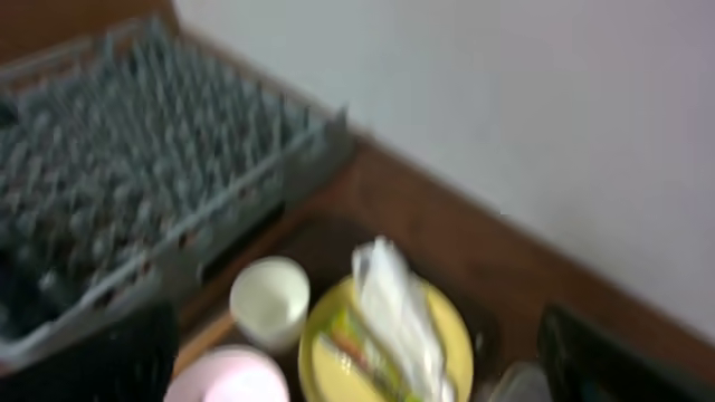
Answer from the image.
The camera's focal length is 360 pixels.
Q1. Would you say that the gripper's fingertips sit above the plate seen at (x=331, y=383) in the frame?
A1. Yes.

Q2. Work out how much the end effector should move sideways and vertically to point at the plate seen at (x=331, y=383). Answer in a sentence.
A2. You point straight at the plate seen at (x=331, y=383) after moving 0.026 m to the left and 0.268 m down.

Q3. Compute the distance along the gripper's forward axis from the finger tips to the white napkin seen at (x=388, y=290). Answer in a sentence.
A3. The along-axis distance from the fingertips to the white napkin works out to 0.271 m.

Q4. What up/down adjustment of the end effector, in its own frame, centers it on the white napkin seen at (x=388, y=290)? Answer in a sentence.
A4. The gripper's vertical error to the white napkin seen at (x=388, y=290), expressed in its own frame, is 0.203 m down.

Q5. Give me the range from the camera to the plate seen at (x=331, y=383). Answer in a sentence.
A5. The camera's distance to the plate seen at (x=331, y=383) comes out to 0.385 m.

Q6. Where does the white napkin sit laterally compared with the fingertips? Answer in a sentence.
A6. The horizontal offset in the image from the tool tip to the white napkin is 0.038 m to the right.

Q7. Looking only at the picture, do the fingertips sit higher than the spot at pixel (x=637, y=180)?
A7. No.

